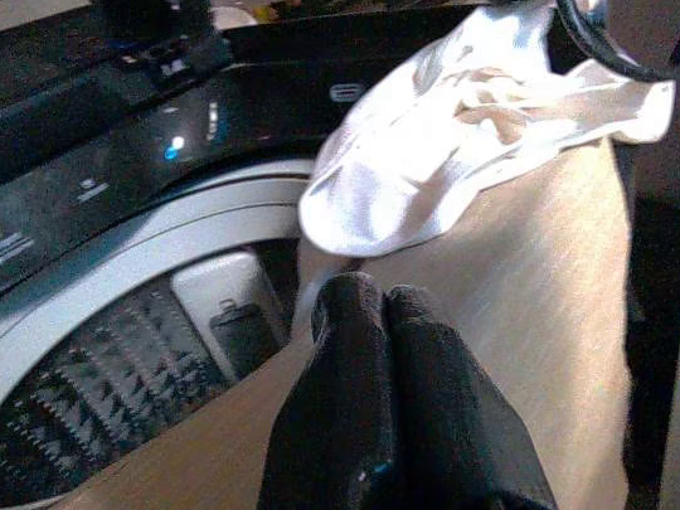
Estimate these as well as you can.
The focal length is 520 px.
- what is distance of the spot at (516, 108) to the camera
1: 7.1 inches
2: 14.7 inches
3: 10.2 inches
4: 4.9 inches
- 3: 10.2 inches
- What is the depth value of the spot at (464, 224)?
1: 8.9 inches
2: 19.1 inches
- 1: 8.9 inches
- how far is it the spot at (491, 249) to the spot at (421, 260)
1: 0.7 inches
2: 1.2 inches
- 2: 1.2 inches
